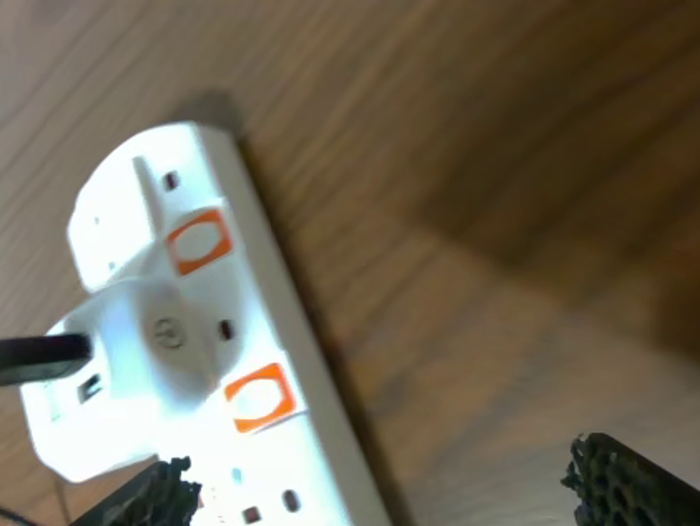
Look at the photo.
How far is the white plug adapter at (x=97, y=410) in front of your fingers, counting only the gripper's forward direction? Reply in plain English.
The remaining forward travel before the fingers are even with the white plug adapter at (x=97, y=410) is 0.048 m.

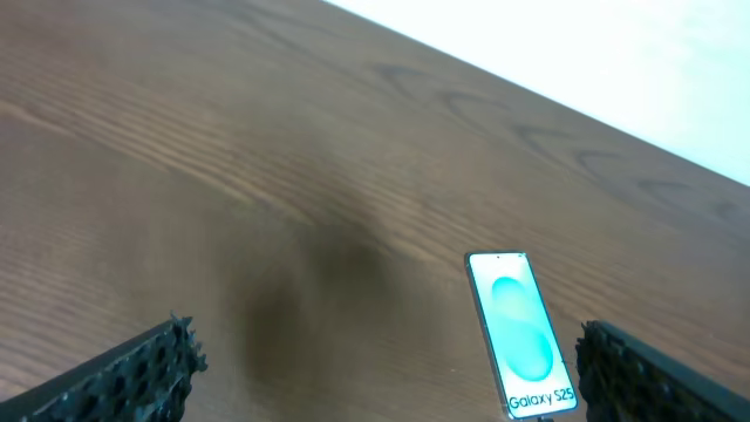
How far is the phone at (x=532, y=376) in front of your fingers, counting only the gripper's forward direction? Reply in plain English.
The remaining forward travel before the fingers are even with the phone at (x=532, y=376) is 0.155 m.

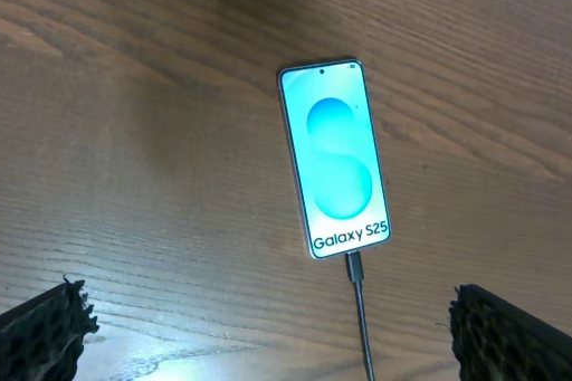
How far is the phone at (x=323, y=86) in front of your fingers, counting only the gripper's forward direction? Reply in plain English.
The remaining forward travel before the fingers are even with the phone at (x=323, y=86) is 0.207 m.

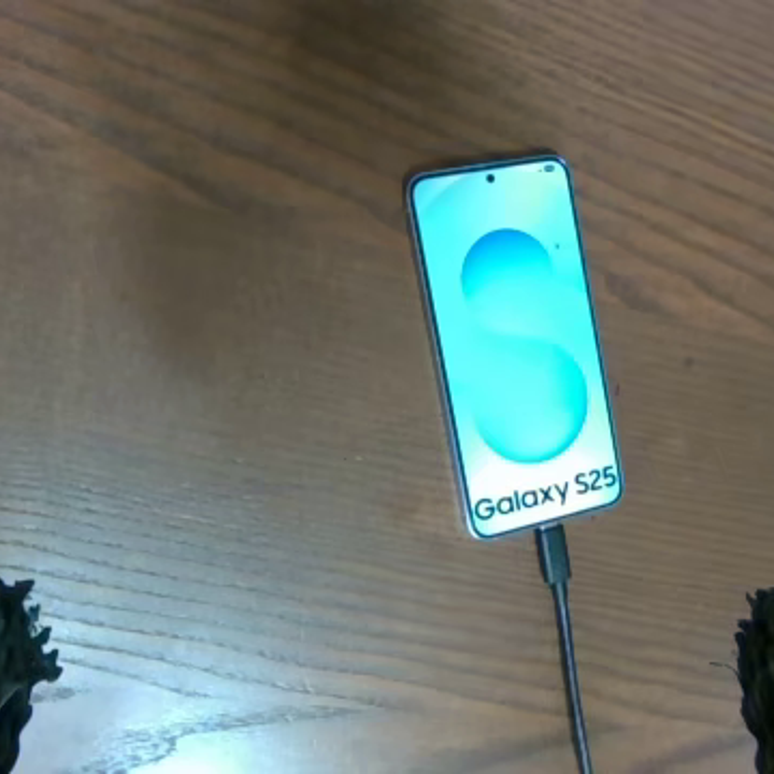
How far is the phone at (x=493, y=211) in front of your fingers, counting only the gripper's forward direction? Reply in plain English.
The remaining forward travel before the fingers are even with the phone at (x=493, y=211) is 0.206 m.

